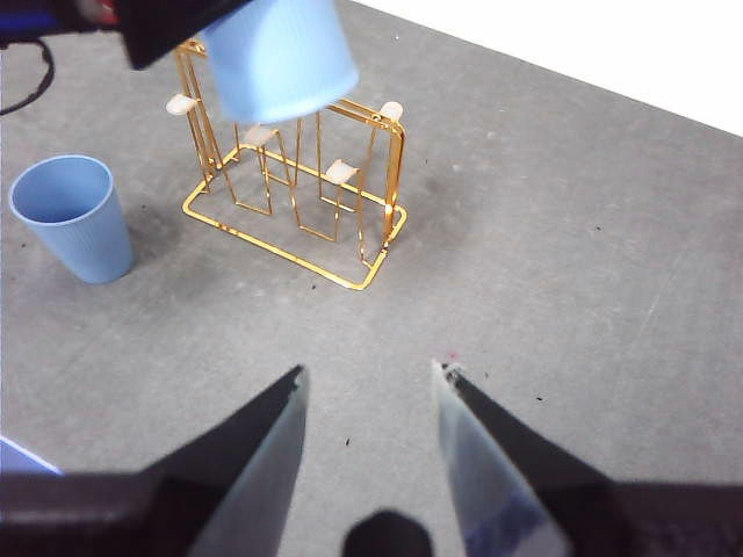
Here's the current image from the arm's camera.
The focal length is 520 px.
Prompt: Measure how far the held cup at [280, 59] sits above or below the gripper's centerline in the wrist view. [cm] Tell me briefly.
Response: Go 7.9 cm up.

Prompt: How much reach is still needed along the approach axis to get level with the held cup at [280, 59] (cm)? Tell me briefly.
Response: 17.8 cm.

Prompt: Test item: indicate whether the held cup at [280, 59] is located left or right of the gripper. Tell me briefly.
Response: Going by the photo, left.

